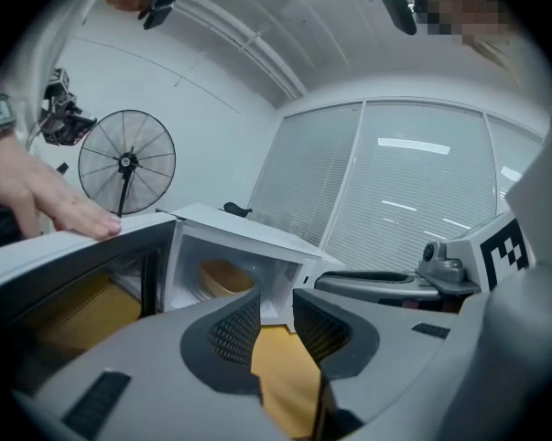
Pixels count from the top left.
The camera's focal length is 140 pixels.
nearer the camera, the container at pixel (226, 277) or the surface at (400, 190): container at pixel (226, 277)
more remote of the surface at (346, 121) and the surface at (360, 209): surface at (346, 121)
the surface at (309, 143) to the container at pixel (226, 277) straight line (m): 1.438
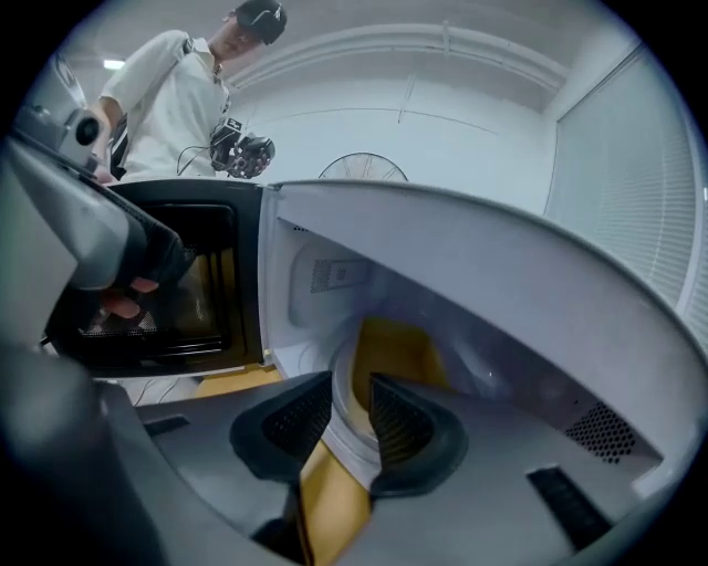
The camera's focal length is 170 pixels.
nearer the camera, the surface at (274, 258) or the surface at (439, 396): surface at (439, 396)
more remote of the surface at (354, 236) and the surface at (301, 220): surface at (301, 220)
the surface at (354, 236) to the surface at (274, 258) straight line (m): 0.113
